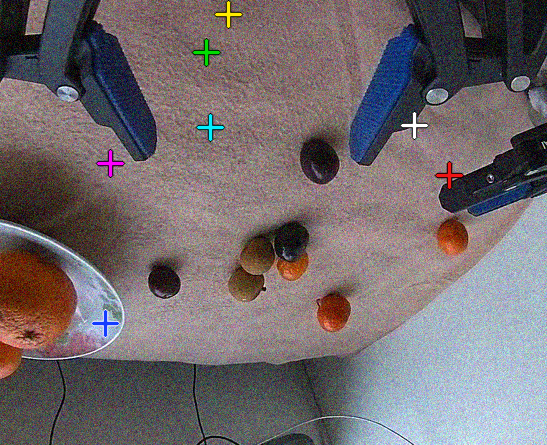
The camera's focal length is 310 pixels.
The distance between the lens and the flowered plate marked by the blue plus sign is 20.9 centimeters.
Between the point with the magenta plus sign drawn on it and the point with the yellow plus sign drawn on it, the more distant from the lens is the point with the magenta plus sign drawn on it.
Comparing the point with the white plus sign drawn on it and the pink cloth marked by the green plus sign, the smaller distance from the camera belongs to the pink cloth marked by the green plus sign.
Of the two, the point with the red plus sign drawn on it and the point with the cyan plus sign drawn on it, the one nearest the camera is the point with the cyan plus sign drawn on it.
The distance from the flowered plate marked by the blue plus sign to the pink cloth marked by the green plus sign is 20.3 centimeters.
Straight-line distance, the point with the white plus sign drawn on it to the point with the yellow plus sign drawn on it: 13.9 centimeters.
